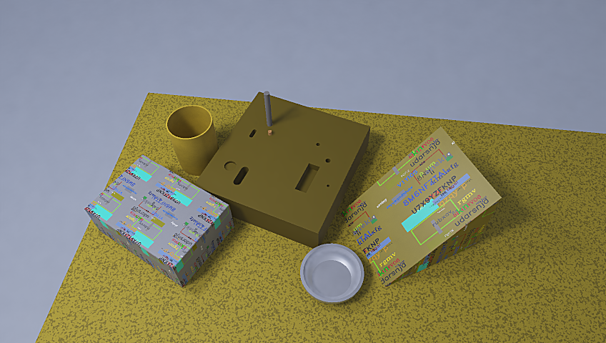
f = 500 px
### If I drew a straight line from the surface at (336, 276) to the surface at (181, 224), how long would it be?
About 22.5 cm

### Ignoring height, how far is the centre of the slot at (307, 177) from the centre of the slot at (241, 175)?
About 9.9 cm

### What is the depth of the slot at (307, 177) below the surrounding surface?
About 1.2 cm

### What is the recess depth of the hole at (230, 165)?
About 0.4 cm

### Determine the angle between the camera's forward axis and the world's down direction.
About 36°

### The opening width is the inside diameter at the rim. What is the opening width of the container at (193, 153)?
About 6.5 cm

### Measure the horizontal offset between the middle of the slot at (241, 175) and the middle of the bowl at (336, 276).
About 19.4 cm

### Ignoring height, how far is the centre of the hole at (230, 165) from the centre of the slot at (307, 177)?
About 11.9 cm

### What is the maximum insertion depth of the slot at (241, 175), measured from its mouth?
About 1.8 cm

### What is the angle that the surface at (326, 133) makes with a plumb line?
About 90°

